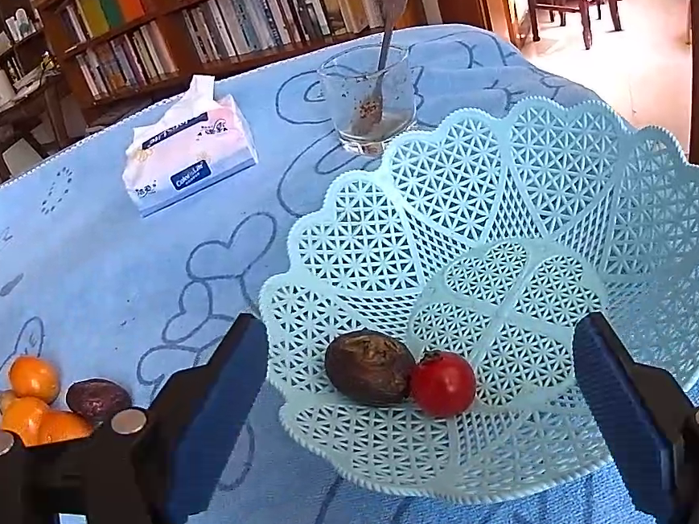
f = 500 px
the dark fruit near (365, 364)_width: 3.9 cm
the small red fruit near (442, 382) camera range: 19.7 cm
the dark fruit near (365, 364) or the light blue lattice basket farther away: The light blue lattice basket
